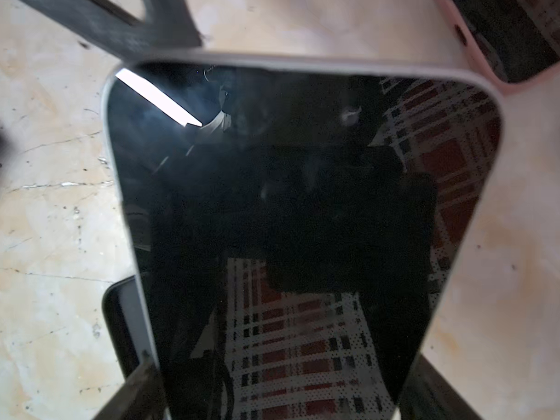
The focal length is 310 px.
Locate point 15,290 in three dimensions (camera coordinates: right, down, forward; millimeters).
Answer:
(-170, 49, 199)

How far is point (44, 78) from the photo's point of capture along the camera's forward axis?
19.2 centimetres

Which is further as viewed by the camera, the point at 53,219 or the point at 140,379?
the point at 53,219

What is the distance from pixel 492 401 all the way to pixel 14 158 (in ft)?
1.01

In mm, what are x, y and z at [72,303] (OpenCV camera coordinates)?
(-129, 55, 194)

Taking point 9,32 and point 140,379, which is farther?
point 9,32

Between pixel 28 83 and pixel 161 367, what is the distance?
0.666ft

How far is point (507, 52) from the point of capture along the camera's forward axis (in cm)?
14.6

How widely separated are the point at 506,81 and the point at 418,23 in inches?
2.03

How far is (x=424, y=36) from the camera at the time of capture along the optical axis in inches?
6.32

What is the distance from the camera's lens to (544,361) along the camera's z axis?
0.515 ft

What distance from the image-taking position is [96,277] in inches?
7.52

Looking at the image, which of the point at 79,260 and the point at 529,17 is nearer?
the point at 529,17

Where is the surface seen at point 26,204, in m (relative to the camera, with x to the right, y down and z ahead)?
(-0.161, -0.003, 0.197)

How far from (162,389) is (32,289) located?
0.17 metres

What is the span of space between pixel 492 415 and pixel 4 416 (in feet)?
0.96

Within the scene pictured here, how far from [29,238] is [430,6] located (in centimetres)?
26.8

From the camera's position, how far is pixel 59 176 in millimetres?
193

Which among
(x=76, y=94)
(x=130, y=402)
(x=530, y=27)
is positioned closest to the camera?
(x=130, y=402)

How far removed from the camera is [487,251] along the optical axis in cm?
15.9

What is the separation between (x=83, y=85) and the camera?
0.619ft

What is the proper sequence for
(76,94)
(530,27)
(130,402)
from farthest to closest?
(76,94), (530,27), (130,402)

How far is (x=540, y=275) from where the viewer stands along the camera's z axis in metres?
0.16
